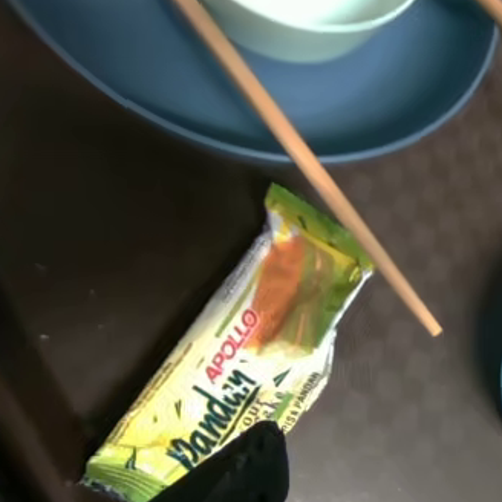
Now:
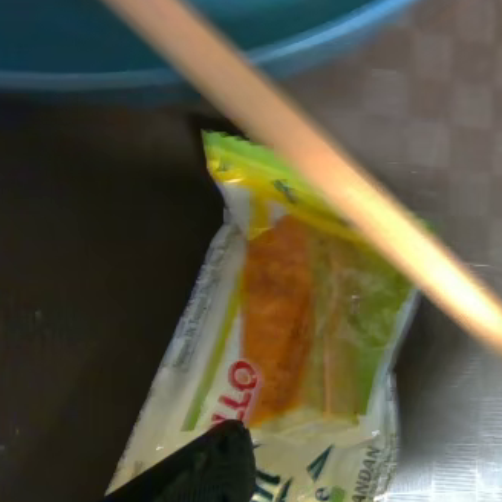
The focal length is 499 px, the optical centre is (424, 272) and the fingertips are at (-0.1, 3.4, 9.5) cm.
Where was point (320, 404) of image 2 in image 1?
[291, 340]
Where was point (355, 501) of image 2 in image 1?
[299, 399]
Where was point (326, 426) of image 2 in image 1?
[292, 354]
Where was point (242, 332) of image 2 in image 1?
[255, 294]
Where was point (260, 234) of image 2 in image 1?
[282, 242]
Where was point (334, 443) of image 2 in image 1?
[293, 366]
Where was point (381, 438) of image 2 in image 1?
[322, 366]
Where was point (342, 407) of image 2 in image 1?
[305, 342]
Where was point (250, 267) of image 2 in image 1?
[270, 258]
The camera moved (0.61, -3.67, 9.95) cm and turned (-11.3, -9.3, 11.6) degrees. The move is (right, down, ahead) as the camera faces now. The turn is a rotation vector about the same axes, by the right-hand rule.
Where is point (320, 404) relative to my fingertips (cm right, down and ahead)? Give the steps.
Match in image 1: (291, 340)
Lens distortion: small
With the camera's turn undone = (291, 340) rotated by (11.3, 9.3, -11.6) degrees = (381, 257)
Parallax in y = 257 - 404 = -147 px
Pixels from centre = 257 - 272 = -15 px
Depth = (focal length * move down - pixels from centre * move ahead) / parallax = (499 * (-3.67) - (-15) * 9.95) / (-147) = (-1831.33 - (-149.25)) / (-147) = -1682.08 / (-147) = 11.4 cm
Right of the camera = (x - centre x) * depth / focal length = (320 - 424) * 11.4 / 499 = -2.4 cm
Down from the camera = (y - centre y) * depth / focal length = (404 - 272) * 11.4 / 499 = 3.0 cm
From the fingertips = (right, down, depth) - fingertips = (-2.4, 3.0, 11.4) - (-0.1, 3.4, 9.5) = (-2.3, -0.4, 1.9) cm
Between the fingers? no
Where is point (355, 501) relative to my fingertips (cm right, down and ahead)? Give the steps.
Match in image 1: (299, 399)
Lens distortion: small
With the camera's turn undone = (299, 399) rotated by (11.3, 9.3, -11.6) degrees = (401, 310)
Parallax in y = 310 - 501 = -191 px
Pixels from centre = 310 - 272 = 38 px
Depth = (focal length * move down - pixels from centre * move ahead) / parallax = (499 * (-3.67) - 38 * 9.95) / (-191) = (-1831.33 - 378.1) / (-191) = -2209.43 / (-191) = 11.6 cm
Right of the camera = (x - centre x) * depth / focal length = (355 - 424) * 11.6 / 499 = -1.6 cm
Down from the camera = (y - centre y) * depth / focal length = (501 - 272) * 11.6 / 499 = 5.3 cm
From the fingertips = (right, down, depth) - fingertips = (-1.6, 5.3, 11.6) - (-0.1, 3.4, 9.5) = (-1.5, 1.9, 2.1) cm
Between the fingers? no
